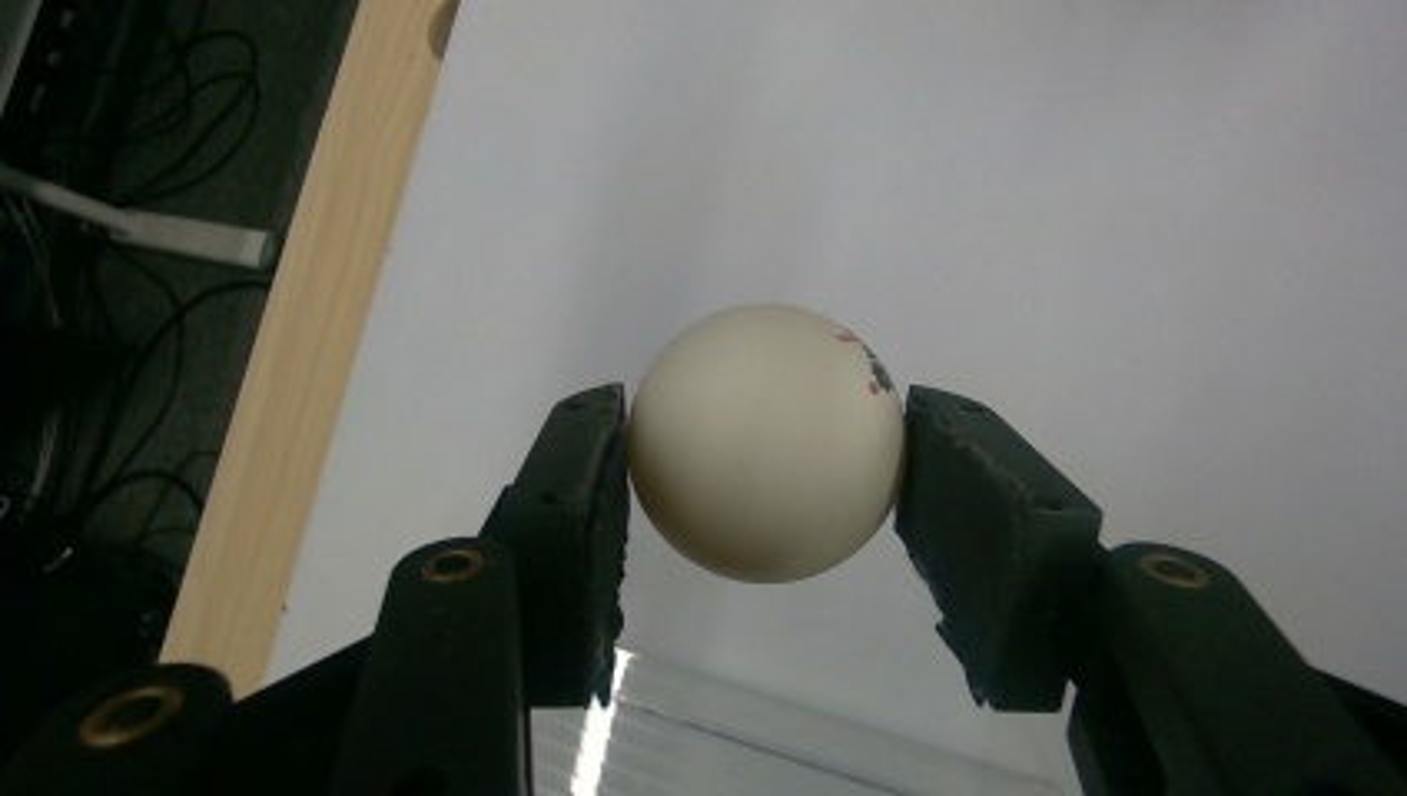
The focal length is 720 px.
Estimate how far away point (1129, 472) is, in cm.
28.6
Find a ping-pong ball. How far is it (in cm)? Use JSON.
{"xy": [764, 456], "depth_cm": 8.0}
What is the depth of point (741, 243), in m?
0.346
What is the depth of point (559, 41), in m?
0.394
